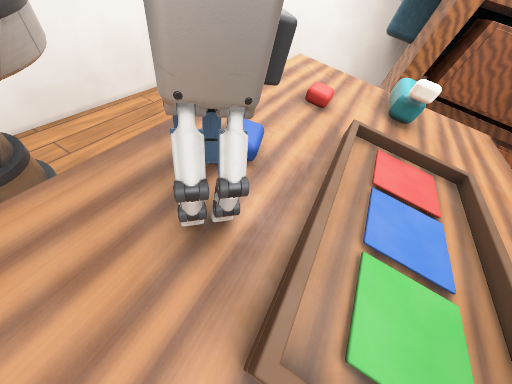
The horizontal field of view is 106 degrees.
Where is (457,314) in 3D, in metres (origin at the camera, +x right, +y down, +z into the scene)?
(0.170, 0.103, 0.163)

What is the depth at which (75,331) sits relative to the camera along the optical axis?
12.2 cm

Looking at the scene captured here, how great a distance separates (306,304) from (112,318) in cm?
13.6

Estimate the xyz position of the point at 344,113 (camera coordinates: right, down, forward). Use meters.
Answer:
(0.191, -0.170, 0.420)

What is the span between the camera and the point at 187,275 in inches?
6.14

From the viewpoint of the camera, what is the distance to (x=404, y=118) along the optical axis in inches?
17.18

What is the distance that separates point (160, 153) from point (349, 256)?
0.765 feet

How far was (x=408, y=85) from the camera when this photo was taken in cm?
46.3

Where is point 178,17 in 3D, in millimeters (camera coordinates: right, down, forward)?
(-28, -63, 70)

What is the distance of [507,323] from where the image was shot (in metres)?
0.169

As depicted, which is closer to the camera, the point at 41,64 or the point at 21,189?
the point at 21,189

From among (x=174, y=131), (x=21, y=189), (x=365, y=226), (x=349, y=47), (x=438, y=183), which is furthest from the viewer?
(x=349, y=47)

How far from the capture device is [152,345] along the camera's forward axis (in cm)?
12.6

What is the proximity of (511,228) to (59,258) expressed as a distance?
1.822ft

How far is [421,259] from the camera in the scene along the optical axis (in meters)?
0.191

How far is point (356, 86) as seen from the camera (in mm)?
553

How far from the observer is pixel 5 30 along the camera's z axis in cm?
18.5

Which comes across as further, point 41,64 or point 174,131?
point 41,64

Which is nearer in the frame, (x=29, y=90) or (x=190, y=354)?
(x=190, y=354)

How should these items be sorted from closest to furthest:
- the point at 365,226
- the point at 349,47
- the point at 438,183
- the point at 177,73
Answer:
the point at 177,73 < the point at 365,226 < the point at 438,183 < the point at 349,47

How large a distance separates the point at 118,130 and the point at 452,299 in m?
1.714

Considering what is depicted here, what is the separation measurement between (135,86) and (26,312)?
1983 millimetres
